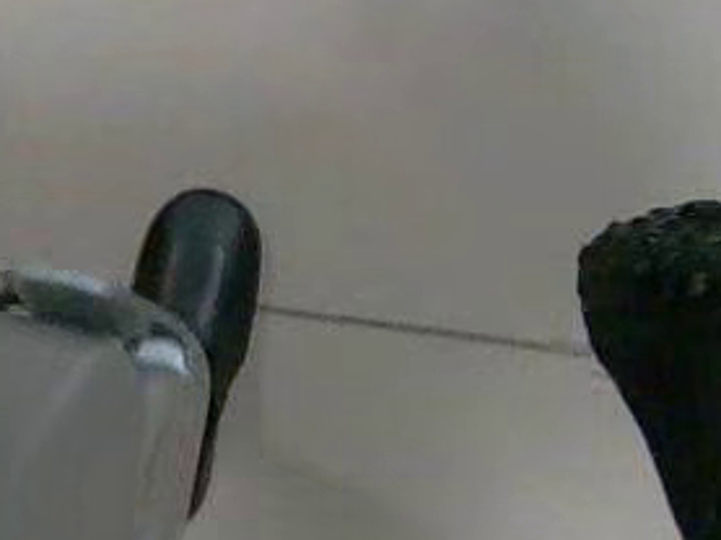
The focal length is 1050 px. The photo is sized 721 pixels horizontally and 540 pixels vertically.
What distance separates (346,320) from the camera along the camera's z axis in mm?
601

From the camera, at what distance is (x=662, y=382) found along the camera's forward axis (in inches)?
3.83

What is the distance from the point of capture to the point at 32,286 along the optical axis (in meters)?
0.285

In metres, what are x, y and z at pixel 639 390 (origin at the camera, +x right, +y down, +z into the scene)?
(0.025, 0.011, 0.102)

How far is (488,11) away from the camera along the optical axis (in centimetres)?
58.9

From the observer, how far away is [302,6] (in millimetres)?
577

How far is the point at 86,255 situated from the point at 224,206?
0.086 meters

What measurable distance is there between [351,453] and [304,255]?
4.50 inches

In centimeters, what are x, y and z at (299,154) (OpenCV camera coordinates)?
(-3.4, -6.5, 58.6)

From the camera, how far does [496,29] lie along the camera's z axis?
590 millimetres

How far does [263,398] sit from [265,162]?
0.134 metres

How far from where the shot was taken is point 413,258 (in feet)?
1.963

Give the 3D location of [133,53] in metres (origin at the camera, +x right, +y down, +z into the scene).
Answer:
(-0.127, -0.121, 0.570)

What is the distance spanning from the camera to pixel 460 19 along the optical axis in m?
0.587

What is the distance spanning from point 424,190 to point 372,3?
108 mm

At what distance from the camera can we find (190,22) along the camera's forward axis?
57.1cm
